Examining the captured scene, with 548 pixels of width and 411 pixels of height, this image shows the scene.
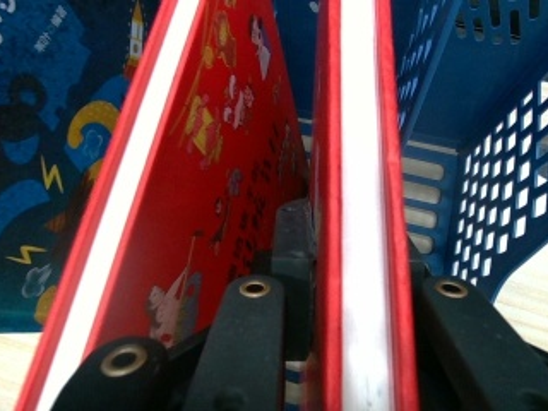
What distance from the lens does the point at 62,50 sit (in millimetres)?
164

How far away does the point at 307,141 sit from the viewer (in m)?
0.35

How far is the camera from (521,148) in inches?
8.70

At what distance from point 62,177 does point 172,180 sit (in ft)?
0.42

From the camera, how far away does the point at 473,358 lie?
5.3cm

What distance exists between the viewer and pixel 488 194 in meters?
0.25

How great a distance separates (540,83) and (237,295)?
9.30 inches

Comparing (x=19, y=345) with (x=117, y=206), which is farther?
(x=19, y=345)

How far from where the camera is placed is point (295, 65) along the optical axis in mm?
300

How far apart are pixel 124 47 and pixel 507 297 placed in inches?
13.19

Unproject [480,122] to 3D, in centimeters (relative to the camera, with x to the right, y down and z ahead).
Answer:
(16.9, -6.8, 29.3)

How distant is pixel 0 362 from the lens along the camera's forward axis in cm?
32.1

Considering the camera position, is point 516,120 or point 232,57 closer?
point 232,57

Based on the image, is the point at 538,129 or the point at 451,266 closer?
the point at 538,129

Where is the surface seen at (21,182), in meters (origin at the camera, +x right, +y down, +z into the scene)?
(-0.105, -0.010, 0.161)

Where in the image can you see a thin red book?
[358, 172]

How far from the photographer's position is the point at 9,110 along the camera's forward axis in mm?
148
